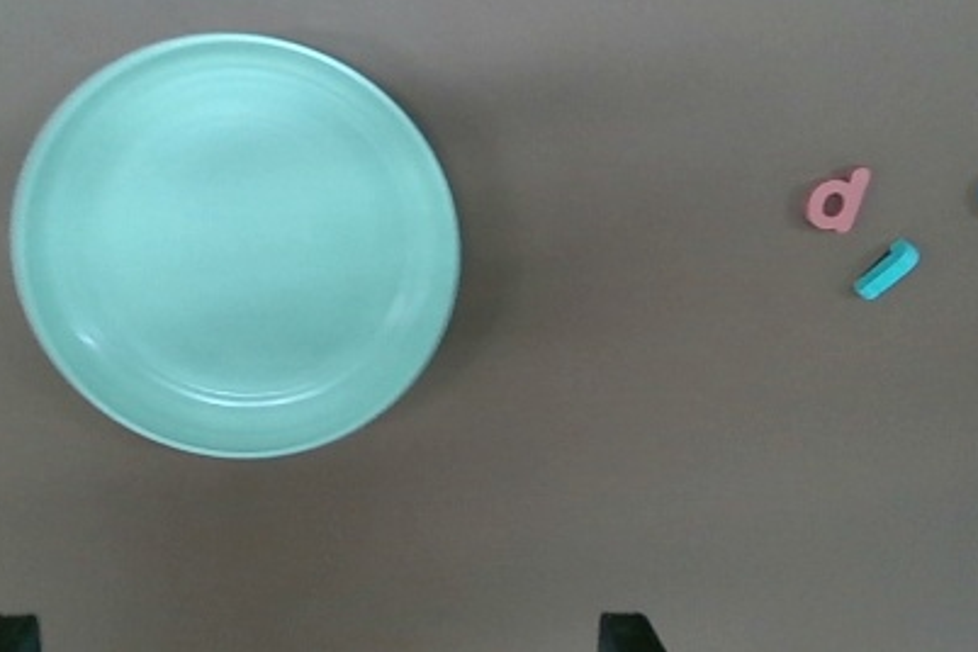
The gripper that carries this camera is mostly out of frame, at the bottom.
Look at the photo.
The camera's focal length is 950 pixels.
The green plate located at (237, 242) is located 0.293 metres from the end effector's fingertips.
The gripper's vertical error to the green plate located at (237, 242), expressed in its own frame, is 0.055 metres up.
